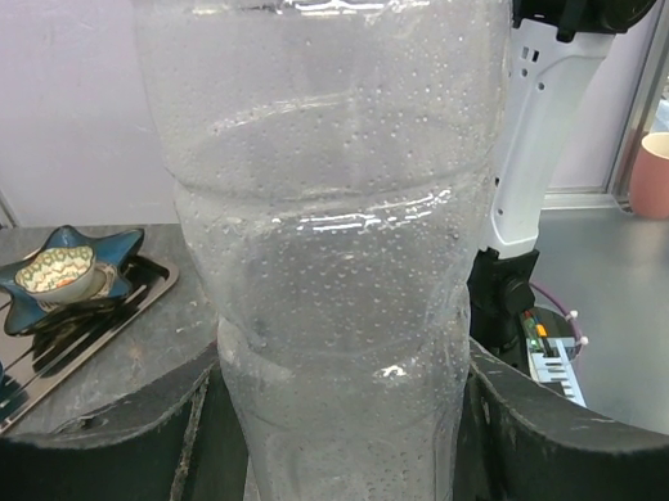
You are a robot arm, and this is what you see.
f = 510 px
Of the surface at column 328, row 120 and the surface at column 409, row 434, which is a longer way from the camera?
The surface at column 409, row 434.
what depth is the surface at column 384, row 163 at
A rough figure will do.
8cm.
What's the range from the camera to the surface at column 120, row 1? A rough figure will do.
66cm.
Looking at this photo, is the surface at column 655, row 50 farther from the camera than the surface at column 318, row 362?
Yep.
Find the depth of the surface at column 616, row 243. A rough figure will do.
69cm.
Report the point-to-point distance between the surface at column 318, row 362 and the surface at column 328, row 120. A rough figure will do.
4cm.
